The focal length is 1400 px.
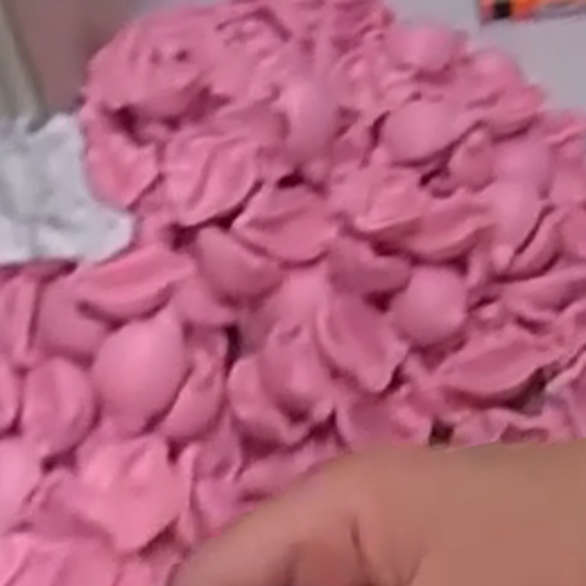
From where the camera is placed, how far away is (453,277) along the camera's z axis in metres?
0.442

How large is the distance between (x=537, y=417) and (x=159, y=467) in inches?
4.59

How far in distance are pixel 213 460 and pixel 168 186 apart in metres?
0.087

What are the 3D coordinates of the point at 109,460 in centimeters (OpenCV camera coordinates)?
(-5.3, 4.9, 42.2)

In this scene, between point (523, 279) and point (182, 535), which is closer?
point (182, 535)

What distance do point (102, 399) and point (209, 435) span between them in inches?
1.34

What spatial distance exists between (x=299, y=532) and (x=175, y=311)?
141 mm

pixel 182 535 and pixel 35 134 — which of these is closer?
pixel 182 535

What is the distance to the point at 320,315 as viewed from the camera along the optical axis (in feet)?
1.443

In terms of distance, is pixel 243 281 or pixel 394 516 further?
pixel 243 281

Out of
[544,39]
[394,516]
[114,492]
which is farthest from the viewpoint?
[544,39]

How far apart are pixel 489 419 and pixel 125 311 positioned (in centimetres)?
11.6

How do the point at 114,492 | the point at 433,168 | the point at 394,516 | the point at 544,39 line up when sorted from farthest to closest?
the point at 544,39, the point at 433,168, the point at 114,492, the point at 394,516

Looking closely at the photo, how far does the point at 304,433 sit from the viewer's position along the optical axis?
0.424 metres

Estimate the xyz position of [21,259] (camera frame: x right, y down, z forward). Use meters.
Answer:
(-0.085, -0.011, 0.448)

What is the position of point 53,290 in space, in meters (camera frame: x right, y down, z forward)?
(-0.073, -0.001, 0.432)

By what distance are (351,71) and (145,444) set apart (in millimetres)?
151

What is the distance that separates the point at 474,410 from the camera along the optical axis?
436 millimetres

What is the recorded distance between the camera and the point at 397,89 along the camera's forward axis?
478 mm

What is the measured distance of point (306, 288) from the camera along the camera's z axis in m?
0.443

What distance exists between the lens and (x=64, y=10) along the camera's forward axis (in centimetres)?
53.2

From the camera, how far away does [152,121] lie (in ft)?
1.609

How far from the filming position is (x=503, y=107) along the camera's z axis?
0.486 metres
